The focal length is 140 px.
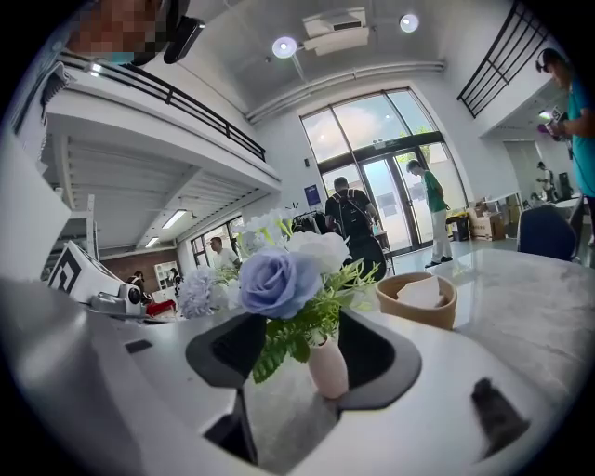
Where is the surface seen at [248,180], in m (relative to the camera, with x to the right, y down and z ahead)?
(-1.045, -1.148, 2.630)

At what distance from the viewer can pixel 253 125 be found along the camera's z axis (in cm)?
358.5

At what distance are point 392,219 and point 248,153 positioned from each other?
11.595ft

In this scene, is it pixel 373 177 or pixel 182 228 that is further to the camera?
pixel 182 228

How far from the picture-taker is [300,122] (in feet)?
10.76

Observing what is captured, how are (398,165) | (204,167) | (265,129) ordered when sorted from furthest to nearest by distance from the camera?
(265,129) → (398,165) → (204,167)

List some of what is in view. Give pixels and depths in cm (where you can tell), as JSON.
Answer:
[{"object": "small pink vase", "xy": [327, 366], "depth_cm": 15.2}, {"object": "blue rose", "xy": [277, 280]}]

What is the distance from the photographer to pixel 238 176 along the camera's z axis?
7.699ft

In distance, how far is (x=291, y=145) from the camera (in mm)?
3378

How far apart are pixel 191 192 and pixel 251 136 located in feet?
7.57

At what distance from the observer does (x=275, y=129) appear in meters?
3.48

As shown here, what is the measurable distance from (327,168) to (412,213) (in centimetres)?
240.1

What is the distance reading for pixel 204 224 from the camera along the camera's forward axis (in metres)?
4.43

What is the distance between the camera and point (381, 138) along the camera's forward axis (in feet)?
9.50

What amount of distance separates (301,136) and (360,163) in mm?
1712

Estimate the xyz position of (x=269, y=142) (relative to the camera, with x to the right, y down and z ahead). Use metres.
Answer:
(-0.901, -2.743, 3.554)

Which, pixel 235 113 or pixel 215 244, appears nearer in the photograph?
pixel 215 244

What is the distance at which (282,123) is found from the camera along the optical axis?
341.7 cm
